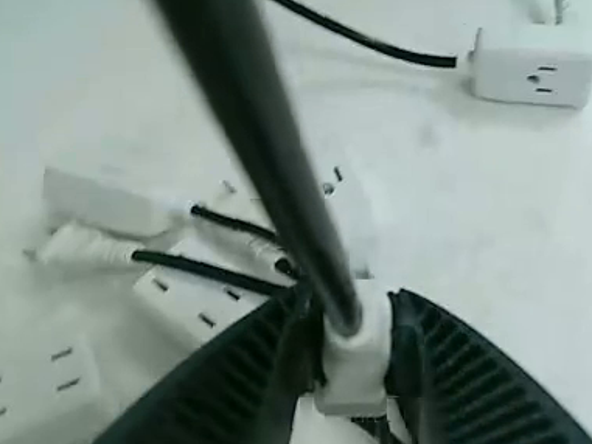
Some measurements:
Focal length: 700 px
(1) Along the viewing direction, how far away is the spot at pixel <355, 396>, in cm? Reply in plain English.
Solution: The image puts the spot at pixel <355, 396> at a depth of 12.6 centimeters.
(2) What distance is the spot at pixel <159, 211> from the camera at, in cm? Reply in plain English.
Solution: From the lens, the spot at pixel <159, 211> is about 25.0 centimeters away.
(3) Camera-wise, the spot at pixel <432, 339> or the spot at pixel <406, 427>, which is closer? Reply in plain English.
Solution: Checking the spot at pixel <432, 339> against the spot at pixel <406, 427>, the one with less depth is the spot at pixel <432, 339>.
